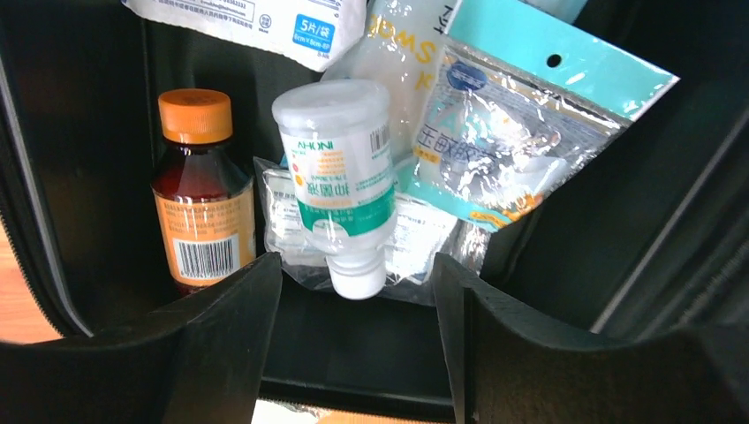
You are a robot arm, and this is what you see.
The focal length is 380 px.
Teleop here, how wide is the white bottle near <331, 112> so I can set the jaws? Probably around 1.6 in.
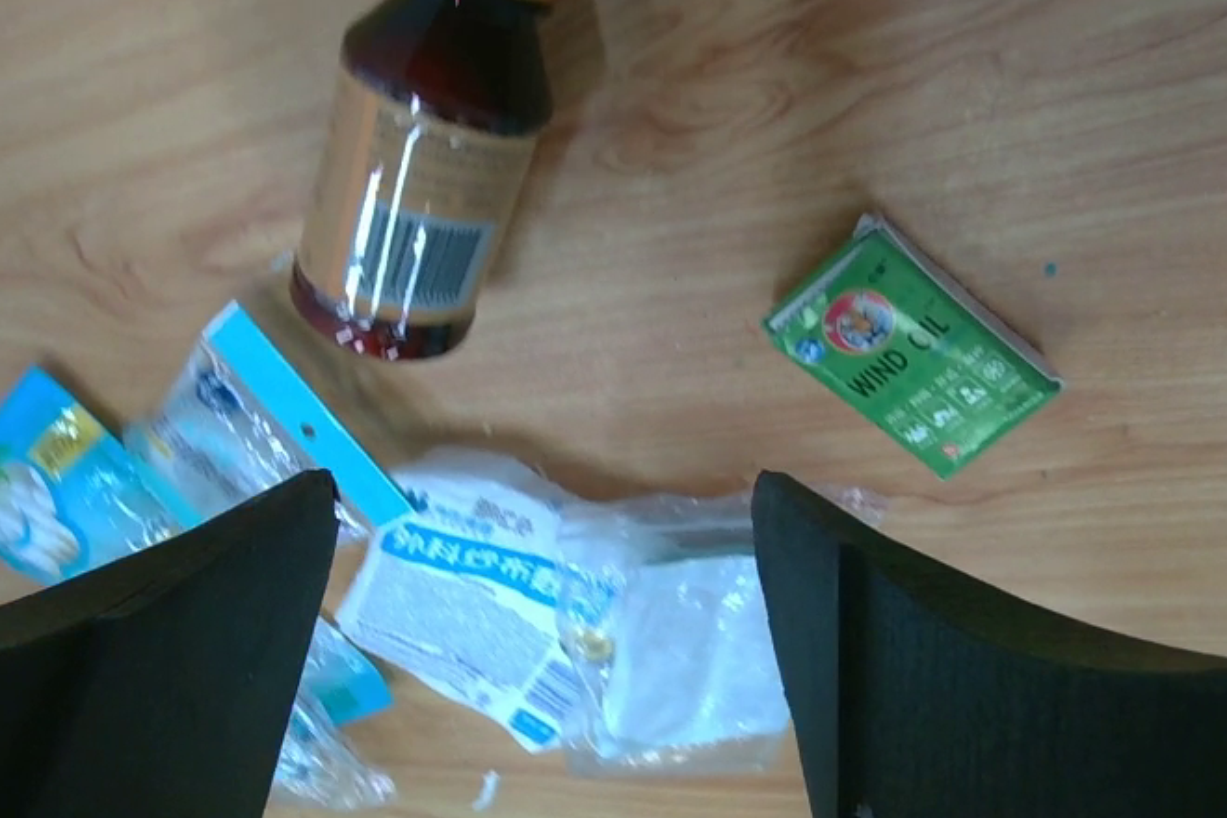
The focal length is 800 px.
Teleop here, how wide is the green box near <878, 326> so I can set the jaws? Probably around 1.4 in.
